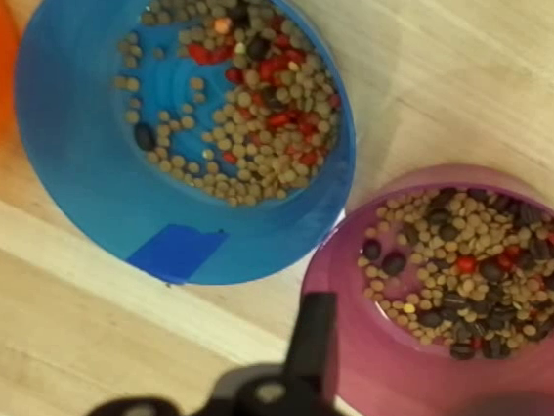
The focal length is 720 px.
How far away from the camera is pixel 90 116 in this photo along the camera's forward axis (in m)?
0.301

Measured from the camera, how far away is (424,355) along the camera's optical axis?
1.054 feet

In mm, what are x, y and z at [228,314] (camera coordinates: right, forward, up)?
(-22, 347, -51)

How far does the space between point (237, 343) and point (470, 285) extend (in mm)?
120

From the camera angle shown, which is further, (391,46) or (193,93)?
(193,93)

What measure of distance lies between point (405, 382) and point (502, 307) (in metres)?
0.055

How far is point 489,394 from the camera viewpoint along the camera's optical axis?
0.303m

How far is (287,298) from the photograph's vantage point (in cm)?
33.4

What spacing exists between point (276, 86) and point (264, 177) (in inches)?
1.60

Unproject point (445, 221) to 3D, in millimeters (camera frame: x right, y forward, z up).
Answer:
(68, 285, -5)

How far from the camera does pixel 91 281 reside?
0.358m

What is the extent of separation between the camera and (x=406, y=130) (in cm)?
28.4

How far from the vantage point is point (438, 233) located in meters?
0.293

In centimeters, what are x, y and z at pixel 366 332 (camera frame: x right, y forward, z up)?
(4.0, 31.8, -5.6)

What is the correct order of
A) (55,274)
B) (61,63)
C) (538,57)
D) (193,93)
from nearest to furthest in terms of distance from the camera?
(538,57), (61,63), (193,93), (55,274)

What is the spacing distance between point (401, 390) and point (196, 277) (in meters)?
0.103

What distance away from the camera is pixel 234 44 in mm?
282

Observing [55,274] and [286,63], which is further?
[55,274]

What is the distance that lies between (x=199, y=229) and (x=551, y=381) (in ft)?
0.522

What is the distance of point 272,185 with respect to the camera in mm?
304

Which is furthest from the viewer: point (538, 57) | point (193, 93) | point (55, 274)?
point (55, 274)

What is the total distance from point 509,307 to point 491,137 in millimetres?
74

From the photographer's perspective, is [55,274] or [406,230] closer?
[406,230]
